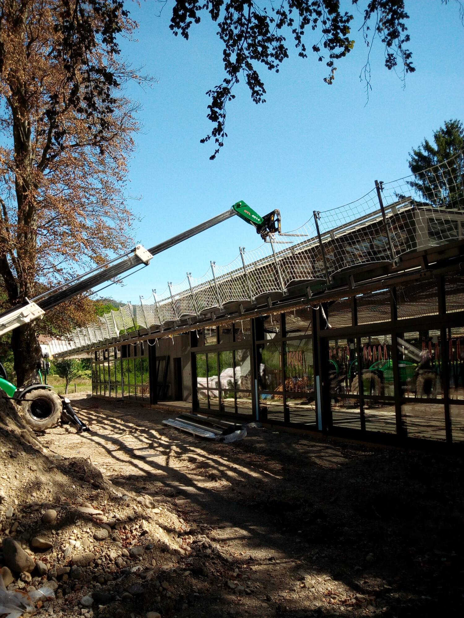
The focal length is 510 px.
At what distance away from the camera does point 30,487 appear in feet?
16.0

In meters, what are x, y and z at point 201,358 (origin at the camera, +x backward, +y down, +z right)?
(-15.95, 1.57, -0.97)

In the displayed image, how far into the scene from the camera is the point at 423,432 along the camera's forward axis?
7.64 metres

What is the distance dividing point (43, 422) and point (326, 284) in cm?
830

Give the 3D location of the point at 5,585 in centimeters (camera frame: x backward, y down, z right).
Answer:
(-366, 200, -163)

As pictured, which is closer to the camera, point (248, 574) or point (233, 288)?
point (248, 574)

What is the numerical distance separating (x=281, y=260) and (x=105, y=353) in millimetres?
19445

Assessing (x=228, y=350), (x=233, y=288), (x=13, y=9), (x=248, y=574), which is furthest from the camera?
(x=228, y=350)

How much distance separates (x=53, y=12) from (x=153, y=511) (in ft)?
35.2

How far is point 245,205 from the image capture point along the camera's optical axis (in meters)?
14.2

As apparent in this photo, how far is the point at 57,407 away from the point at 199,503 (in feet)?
26.5

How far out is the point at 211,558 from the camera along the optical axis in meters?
4.50

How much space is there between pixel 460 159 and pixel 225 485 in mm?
5302

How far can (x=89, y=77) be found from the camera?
5.46 metres

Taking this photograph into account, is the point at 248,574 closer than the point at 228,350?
Yes

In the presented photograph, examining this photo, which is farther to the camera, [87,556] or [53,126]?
[53,126]

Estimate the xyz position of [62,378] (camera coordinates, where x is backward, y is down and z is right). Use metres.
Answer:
(-43.03, 5.89, -14.37)

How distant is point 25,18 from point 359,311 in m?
9.58

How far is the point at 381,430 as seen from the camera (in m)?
8.51

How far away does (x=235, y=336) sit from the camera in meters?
13.8

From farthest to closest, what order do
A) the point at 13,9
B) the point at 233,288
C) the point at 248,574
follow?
the point at 233,288 → the point at 13,9 → the point at 248,574

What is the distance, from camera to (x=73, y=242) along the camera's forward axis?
50.0 ft

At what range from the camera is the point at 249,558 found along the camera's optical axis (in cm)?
464
